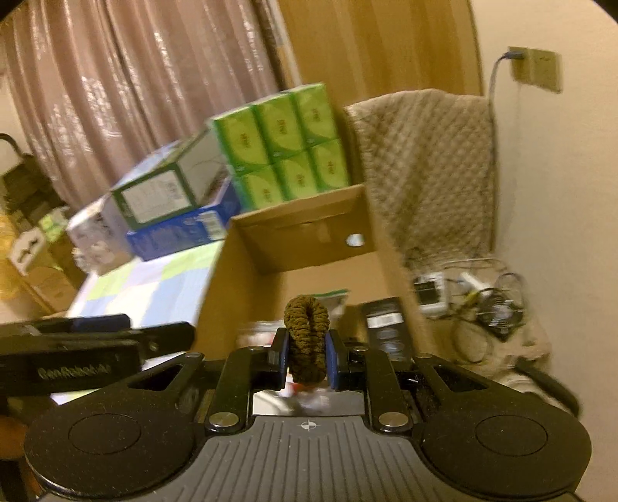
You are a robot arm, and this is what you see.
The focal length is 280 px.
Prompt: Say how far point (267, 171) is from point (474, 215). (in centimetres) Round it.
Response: 60

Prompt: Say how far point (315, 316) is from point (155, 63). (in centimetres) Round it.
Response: 168

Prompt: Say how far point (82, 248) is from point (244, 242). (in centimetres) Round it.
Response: 55

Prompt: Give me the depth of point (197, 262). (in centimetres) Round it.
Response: 61

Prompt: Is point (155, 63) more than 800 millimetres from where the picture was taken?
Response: yes

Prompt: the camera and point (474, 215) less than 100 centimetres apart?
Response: yes

